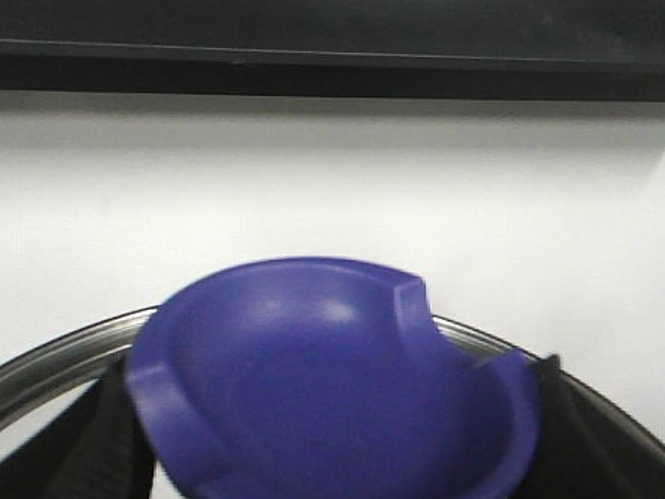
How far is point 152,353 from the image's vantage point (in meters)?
0.107

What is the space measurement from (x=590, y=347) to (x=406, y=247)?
167 millimetres

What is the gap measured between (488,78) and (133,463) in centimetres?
30.3

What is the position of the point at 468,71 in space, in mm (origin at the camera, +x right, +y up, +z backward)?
(67, 87, -357)

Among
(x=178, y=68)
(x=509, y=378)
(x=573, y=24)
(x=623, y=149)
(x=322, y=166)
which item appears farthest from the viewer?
(x=623, y=149)

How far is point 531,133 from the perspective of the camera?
0.460 metres

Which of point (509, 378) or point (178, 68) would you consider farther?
point (178, 68)

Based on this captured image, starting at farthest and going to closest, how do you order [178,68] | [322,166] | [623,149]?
[623,149], [322,166], [178,68]

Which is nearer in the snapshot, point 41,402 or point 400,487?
point 400,487

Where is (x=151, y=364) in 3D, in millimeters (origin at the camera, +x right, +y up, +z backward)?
(-25, -16, -105)

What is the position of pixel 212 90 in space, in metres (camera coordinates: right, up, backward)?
(-0.055, 0.073, -0.337)

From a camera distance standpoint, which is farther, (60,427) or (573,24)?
(573,24)

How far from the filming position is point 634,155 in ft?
1.590

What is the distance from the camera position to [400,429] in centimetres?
11.5

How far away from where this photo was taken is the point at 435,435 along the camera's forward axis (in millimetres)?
113

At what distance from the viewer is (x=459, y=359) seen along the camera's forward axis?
123mm

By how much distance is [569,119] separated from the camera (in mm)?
463

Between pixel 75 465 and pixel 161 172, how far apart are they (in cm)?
33.7

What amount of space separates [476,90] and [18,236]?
25.2cm

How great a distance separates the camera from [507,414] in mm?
106

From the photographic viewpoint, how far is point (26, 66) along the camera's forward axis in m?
0.312

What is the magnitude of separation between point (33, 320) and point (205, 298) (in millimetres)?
332
